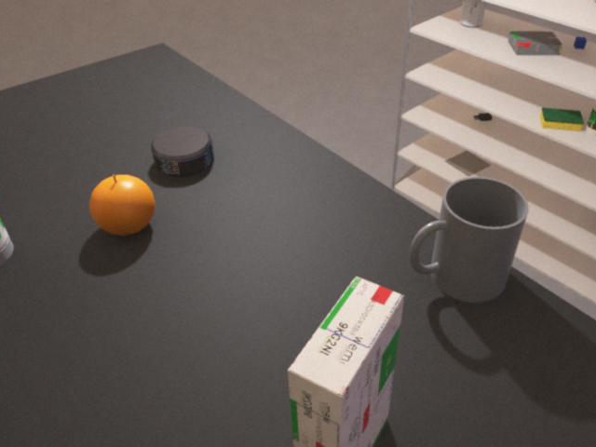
- Guess how far the mug at (473,248) is from the lens. In cm, please. Format: JSON
- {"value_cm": 54.7}
- Guess how far the box at (347,371) is from the lens. In cm, please. Format: JSON
- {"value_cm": 34.1}
- Guess how far the surface at (496,290) is from the lens. In cm, please. Format: JSON
- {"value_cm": 59.0}
